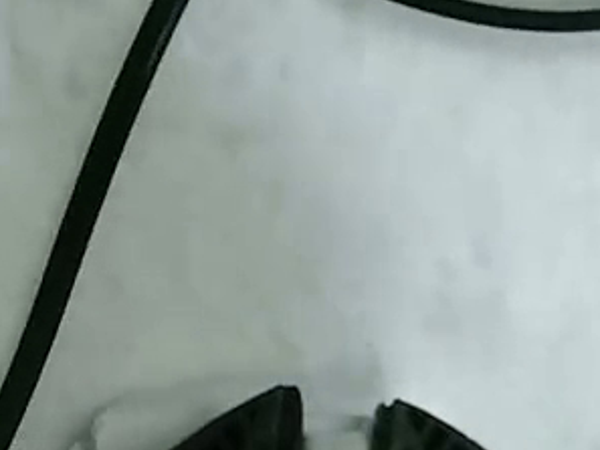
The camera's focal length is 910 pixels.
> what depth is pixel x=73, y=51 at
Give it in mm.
162 mm
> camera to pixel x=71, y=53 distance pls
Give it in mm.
162 mm
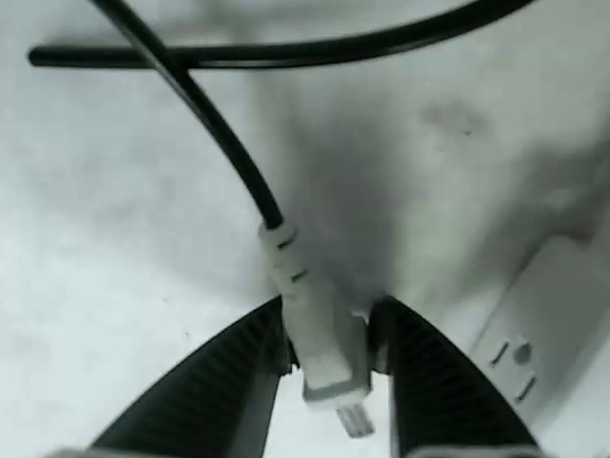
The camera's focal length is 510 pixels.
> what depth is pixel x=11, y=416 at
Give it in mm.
132 mm
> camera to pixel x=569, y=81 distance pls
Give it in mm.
94 mm
